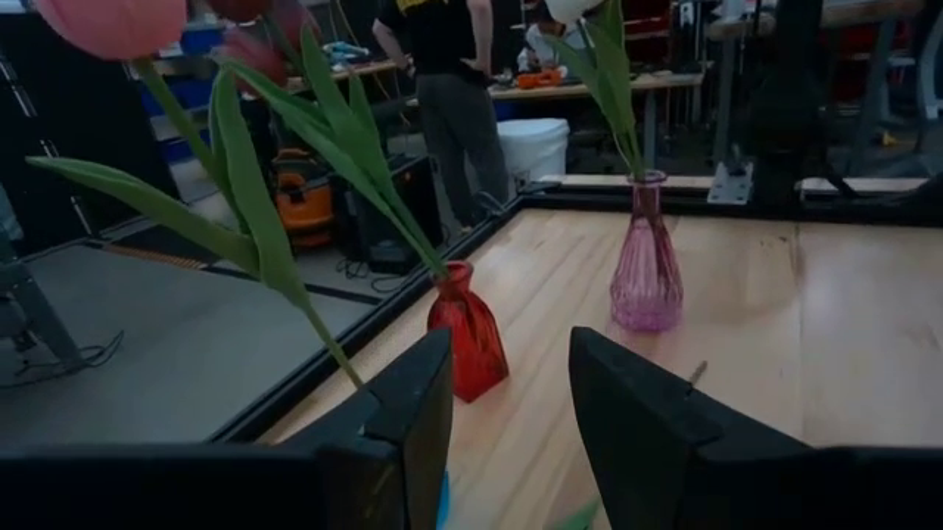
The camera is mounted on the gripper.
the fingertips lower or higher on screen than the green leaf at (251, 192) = lower
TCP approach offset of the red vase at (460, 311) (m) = 0.258
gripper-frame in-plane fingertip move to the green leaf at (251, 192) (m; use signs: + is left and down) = [0.087, -0.024]
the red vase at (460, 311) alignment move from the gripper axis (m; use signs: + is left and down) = [0.023, 0.110]
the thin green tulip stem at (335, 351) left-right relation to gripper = left
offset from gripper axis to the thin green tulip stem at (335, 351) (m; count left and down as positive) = [0.078, 0.060]
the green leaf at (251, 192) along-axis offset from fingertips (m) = 0.067
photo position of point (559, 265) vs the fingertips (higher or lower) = higher
